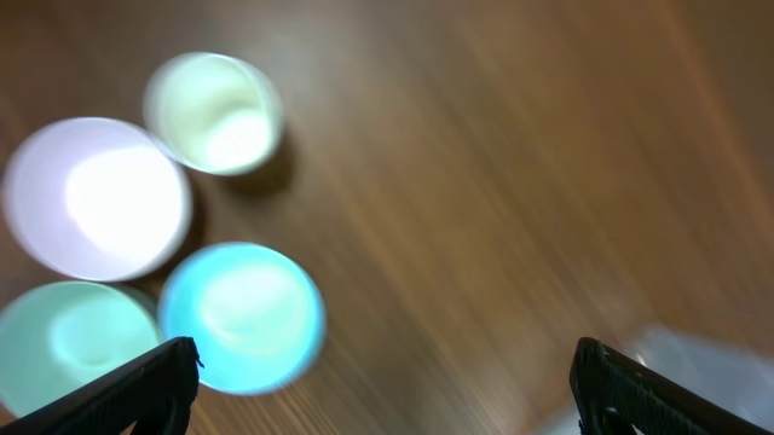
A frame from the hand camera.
the pale pink bowl at pixel (98, 195) horizontal side vs hand	Left.
the light blue bowl at pixel (240, 302) lateral position vs fingertips	Left 131 mm.
